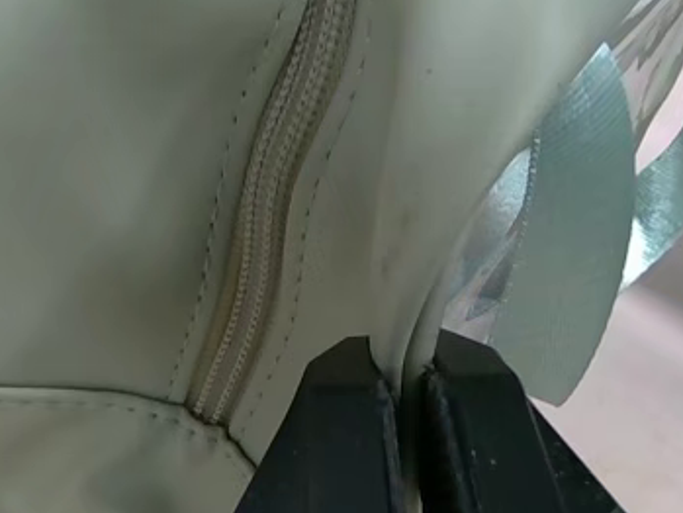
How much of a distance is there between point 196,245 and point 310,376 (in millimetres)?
43

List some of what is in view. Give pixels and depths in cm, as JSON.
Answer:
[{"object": "green pouch", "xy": [151, 141], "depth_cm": 11.0}]

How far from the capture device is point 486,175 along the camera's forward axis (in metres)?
0.081

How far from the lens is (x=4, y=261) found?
0.389 feet

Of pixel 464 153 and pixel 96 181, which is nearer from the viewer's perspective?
pixel 464 153

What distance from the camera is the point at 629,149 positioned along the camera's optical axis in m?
0.122

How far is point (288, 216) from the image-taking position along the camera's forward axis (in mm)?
113

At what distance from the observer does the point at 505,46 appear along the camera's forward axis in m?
0.084

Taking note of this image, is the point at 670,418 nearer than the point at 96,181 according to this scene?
No

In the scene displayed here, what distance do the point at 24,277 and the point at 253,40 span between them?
0.168 ft

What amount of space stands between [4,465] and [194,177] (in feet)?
0.233

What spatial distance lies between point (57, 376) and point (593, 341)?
9.7cm

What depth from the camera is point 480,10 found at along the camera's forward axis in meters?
0.086

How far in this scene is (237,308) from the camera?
0.395ft

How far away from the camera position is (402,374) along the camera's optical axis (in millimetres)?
85

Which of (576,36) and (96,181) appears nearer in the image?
(576,36)

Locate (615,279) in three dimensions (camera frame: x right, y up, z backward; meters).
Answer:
(0.048, -0.004, -0.137)

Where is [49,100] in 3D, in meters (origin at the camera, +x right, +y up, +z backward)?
(-0.040, 0.022, -0.108)
